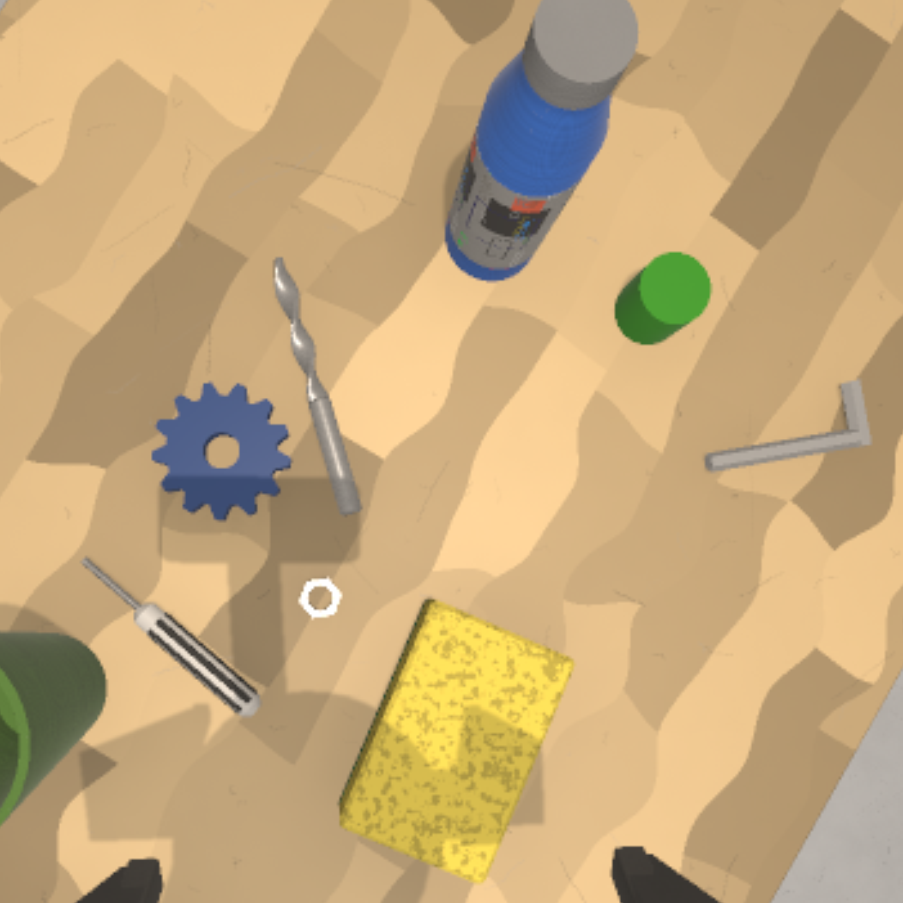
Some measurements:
distance from fingertips to the nut at 307,603	19.7 cm.
camera range to the gear at 194,446	33.9 cm.
the drill bit at 317,397 lateral side relative to the gripper	Left.
